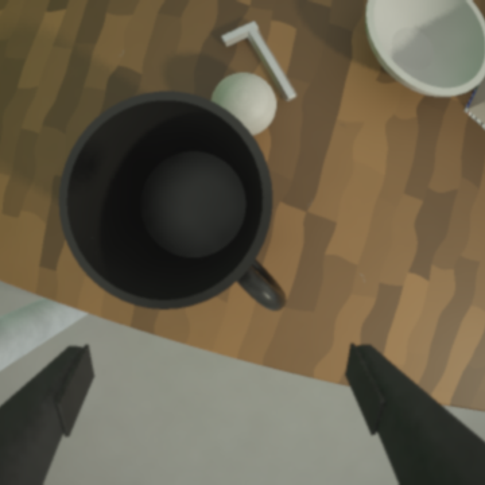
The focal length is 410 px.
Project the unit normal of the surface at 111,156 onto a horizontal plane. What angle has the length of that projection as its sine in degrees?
88
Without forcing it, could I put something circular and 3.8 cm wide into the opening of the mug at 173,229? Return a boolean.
true
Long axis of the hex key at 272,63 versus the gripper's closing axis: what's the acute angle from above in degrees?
63
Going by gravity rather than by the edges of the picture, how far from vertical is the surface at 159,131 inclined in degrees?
4
